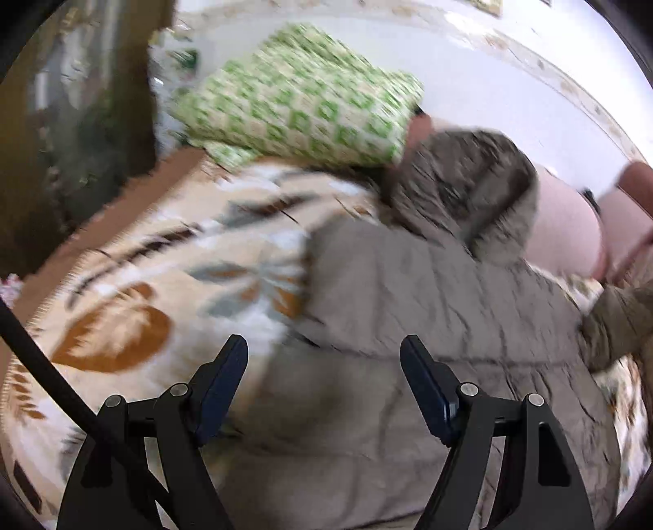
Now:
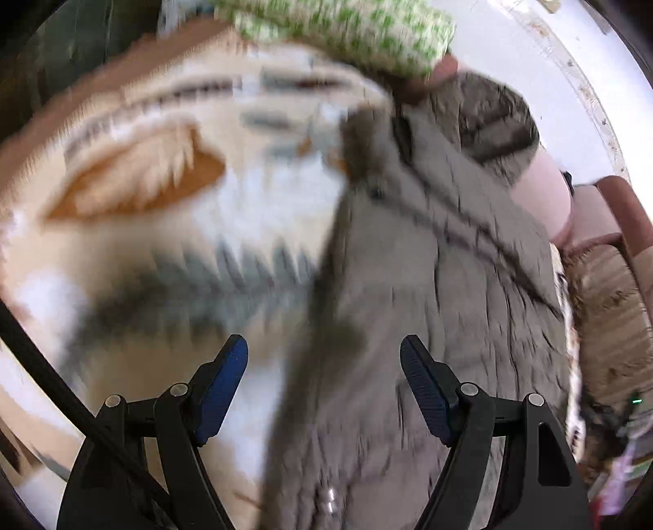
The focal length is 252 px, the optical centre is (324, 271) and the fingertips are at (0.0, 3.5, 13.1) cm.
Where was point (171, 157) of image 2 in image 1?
[131, 320]
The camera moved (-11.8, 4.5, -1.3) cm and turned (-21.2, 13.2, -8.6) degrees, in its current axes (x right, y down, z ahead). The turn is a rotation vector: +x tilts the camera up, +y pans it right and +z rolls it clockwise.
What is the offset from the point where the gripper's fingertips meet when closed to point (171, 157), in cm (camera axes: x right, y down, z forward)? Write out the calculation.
Match in image 1: (131, 320)
Lens distortion: too large to triangulate
Estimated depth ≈ 16.5 cm
Right of the camera ≈ -12.7 cm
Down from the camera ≈ -9.5 cm
Offset = (right, down, depth) - fingertips = (-12.7, -9.5, 16.5) - (0.0, 3.5, 13.1) = (-12.7, -13.0, 3.4) cm
Between the fingers? no
